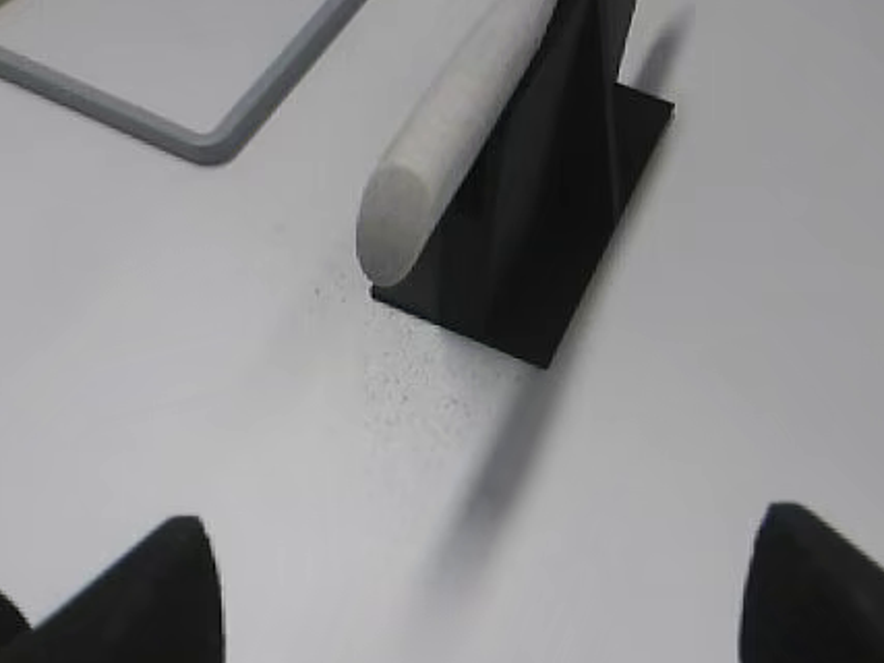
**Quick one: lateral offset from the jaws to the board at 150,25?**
left by 5.8 inches

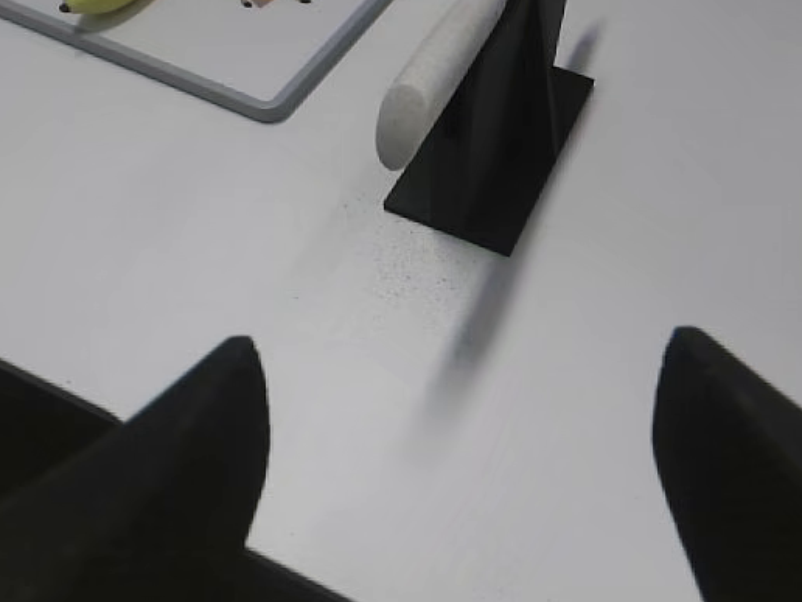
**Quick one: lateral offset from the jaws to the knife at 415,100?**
left by 0.6 inches

